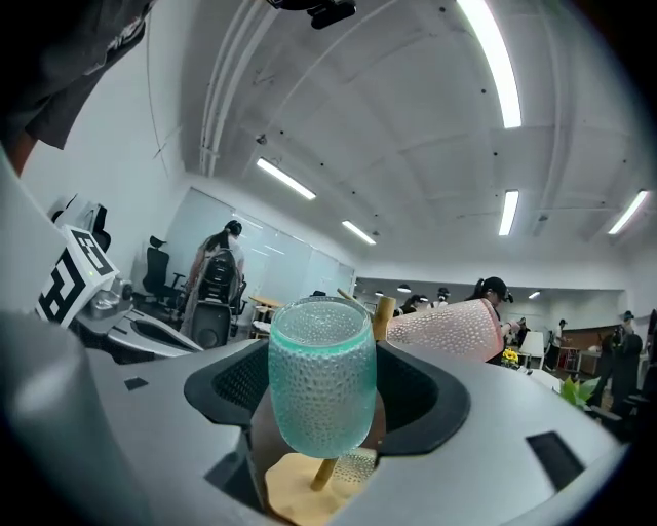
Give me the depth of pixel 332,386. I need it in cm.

6 cm

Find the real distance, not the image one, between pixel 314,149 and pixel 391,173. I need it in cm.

164 cm

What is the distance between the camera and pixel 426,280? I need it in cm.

393 cm

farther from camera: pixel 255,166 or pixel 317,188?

pixel 317,188

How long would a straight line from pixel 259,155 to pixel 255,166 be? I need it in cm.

33 cm

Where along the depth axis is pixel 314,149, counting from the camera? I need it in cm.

273 cm

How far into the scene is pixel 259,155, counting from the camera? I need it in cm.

285 cm

